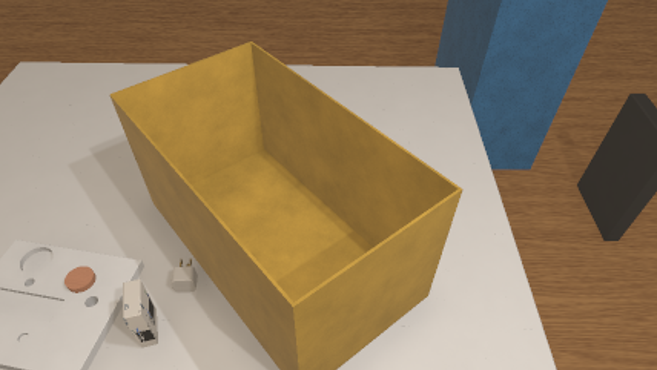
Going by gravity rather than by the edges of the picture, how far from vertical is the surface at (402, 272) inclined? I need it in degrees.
Around 0 degrees

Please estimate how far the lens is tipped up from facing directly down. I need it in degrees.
Around 45 degrees

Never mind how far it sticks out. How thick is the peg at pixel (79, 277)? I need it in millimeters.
Around 36 mm

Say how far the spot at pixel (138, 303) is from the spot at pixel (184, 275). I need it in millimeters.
Around 85 mm

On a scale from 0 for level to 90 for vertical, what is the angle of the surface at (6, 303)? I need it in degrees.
Around 1 degree

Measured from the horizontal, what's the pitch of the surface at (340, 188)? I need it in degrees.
Around 90 degrees

